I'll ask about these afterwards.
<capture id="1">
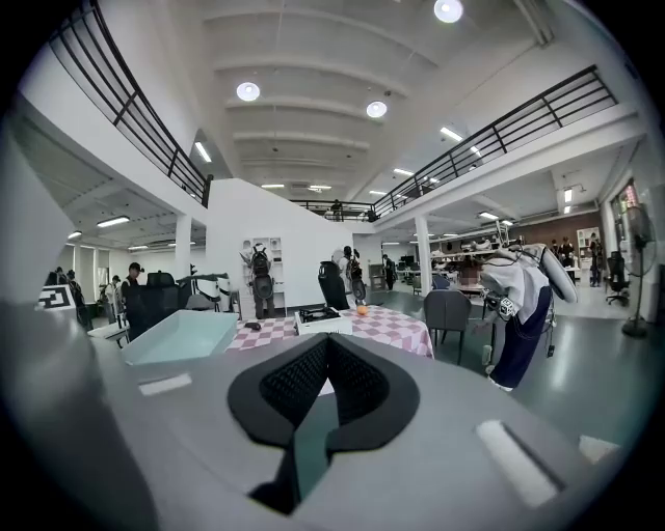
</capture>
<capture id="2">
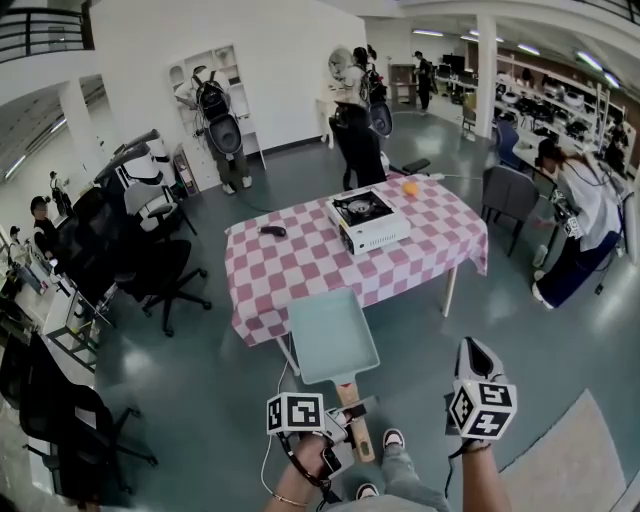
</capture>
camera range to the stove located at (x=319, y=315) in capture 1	0.92 m
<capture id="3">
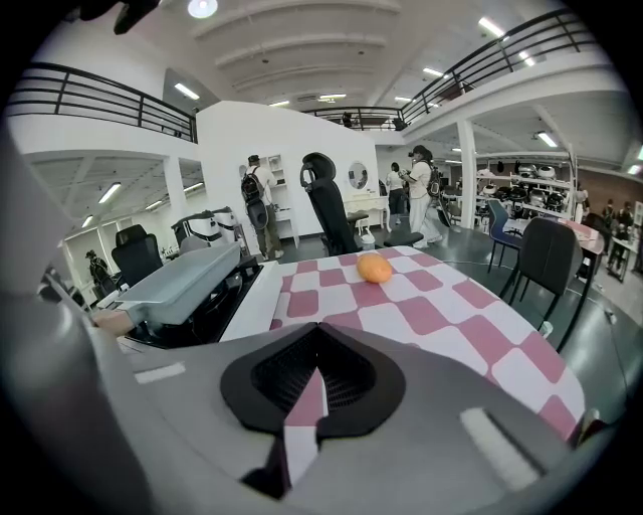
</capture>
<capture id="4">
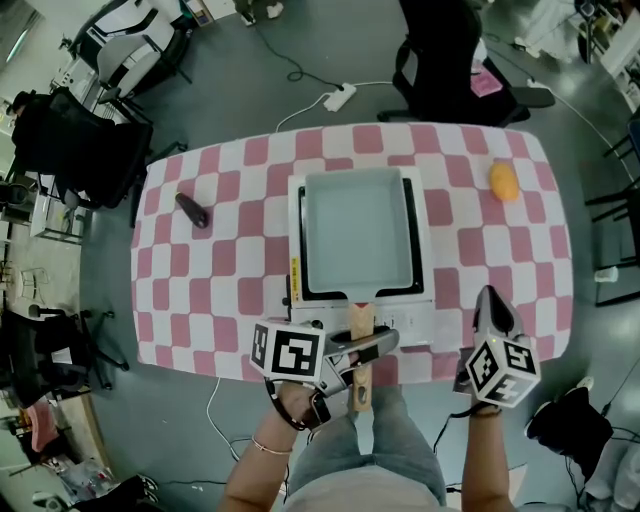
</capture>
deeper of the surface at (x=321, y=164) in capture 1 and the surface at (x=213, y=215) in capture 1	The surface at (x=321, y=164) in capture 1
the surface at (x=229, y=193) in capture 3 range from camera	3.02 m
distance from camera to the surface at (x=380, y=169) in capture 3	4.74 m
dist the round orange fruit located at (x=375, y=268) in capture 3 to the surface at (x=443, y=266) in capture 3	0.21 m
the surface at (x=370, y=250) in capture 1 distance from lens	6.67 m
